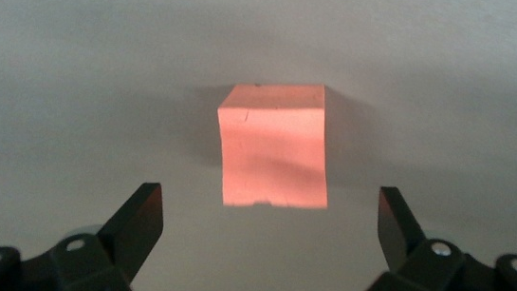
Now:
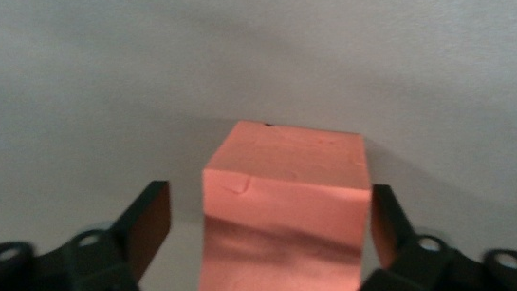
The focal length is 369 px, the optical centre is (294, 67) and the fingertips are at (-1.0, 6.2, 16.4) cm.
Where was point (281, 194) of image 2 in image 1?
[269, 118]
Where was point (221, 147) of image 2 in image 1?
[226, 98]
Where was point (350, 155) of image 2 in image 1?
[315, 95]
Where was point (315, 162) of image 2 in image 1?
[291, 100]
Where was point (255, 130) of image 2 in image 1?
[249, 88]
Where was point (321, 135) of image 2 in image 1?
[294, 87]
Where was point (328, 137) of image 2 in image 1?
[300, 88]
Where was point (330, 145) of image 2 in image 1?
[301, 92]
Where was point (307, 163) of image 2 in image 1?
[286, 101]
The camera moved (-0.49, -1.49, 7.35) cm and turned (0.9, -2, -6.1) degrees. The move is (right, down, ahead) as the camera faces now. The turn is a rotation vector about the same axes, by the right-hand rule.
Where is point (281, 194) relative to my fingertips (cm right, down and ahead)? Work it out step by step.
In image 1: (269, 118)
Lens distortion: small
Corrected for the turn = (269, 118) rotated by (-0.9, 2, 6.1) degrees = (276, 122)
Disparity in y = 122 − 194 = -72 px
Pixels from centre = 122 − 67 = 55 px
Depth = (focal length × move down − pixels from centre × move ahead) ÷ disparity = (369 × (-1.49) − 55 × 7.35) ÷ (-72) = (-549.81 − 404.25) ÷ (-72) = -954.06 ÷ (-72) = 13.3 cm
Right of the camera = (x − centre x) × depth ÷ focal length = (281 − 294) × 13.3 ÷ 369 = -0.5 cm
Down from the camera = (y − centre y) × depth ÷ focal length = (194 − 67) × 13.3 ÷ 369 = 4.6 cm
Offset = (right, down, depth) − fingertips = (-0.5, 4.6, 13.3) − (-1.0, 6.2, 16.4) = (0.5, -1.6, -3.1) cm
Between the fingers? no
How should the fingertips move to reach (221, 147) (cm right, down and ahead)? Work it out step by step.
In image 1: (226, 98)
Lens distortion: small
Corrected for the turn = (226, 98) rotated by (-0.9, 2, 6.1) degrees = (236, 97)
Disparity in y = 97 − 147 = -50 px
Pixels from centre = 97 − 67 = 30 px
Depth = (focal length × move down − pixels from centre × move ahead) ÷ disparity = (369 × (-1.49) − 30 × 7.35) ÷ (-50) = (-549.81 − 220.5) ÷ (-50) = -770.31 ÷ (-50) = 15.4 cm
Right of the camera = (x − centre x) × depth ÷ focal length = (221 − 294) × 15.4 ÷ 369 = -3.0 cm
Down from the camera = (y − centre y) × depth ÷ focal length = (147 − 67) × 15.4 ÷ 369 = 3.3 cm
Offset = (right, down, depth) − fingertips = (-3.0, 3.3, 15.4) − (-1.0, 6.2, 16.4) = (-2.0, -2.9, -1.0) cm
Between the fingers? no
